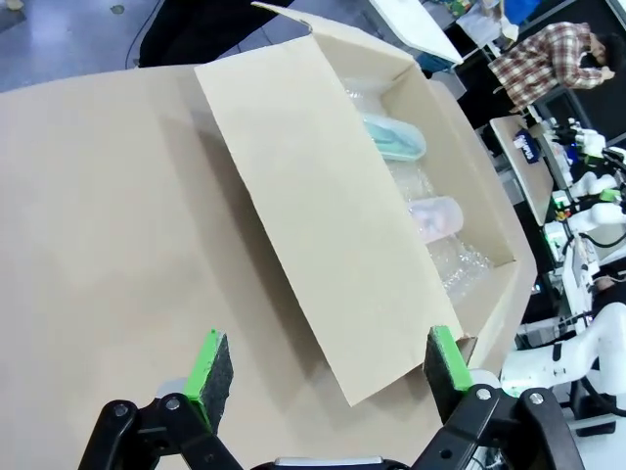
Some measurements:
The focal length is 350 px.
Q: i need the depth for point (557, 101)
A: 3236 mm
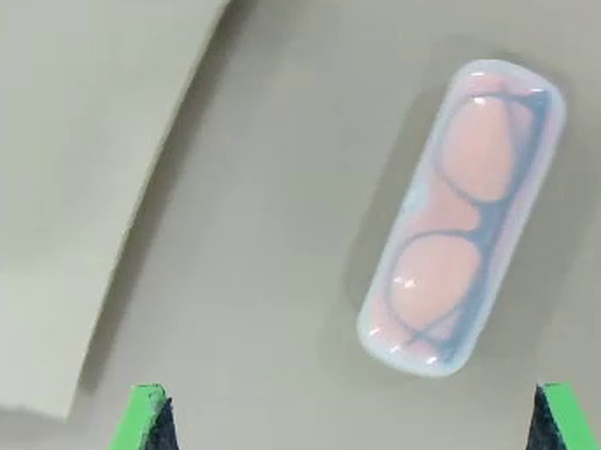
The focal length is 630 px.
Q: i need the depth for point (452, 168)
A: 323 mm
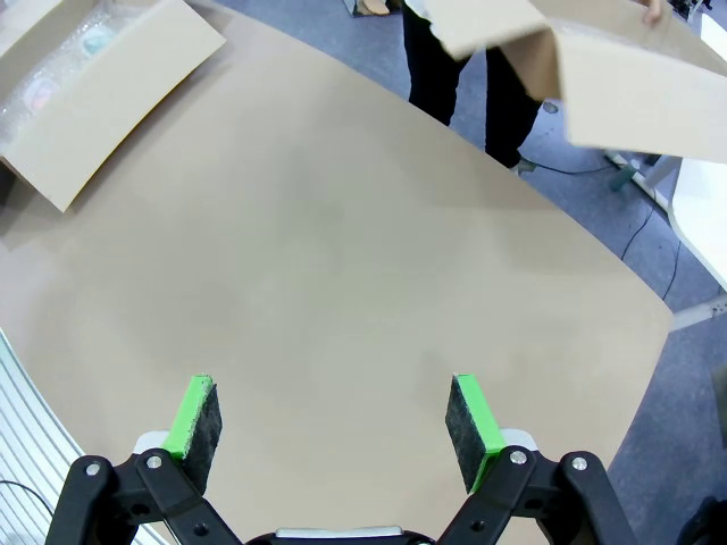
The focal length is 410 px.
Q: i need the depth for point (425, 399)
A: 403 mm
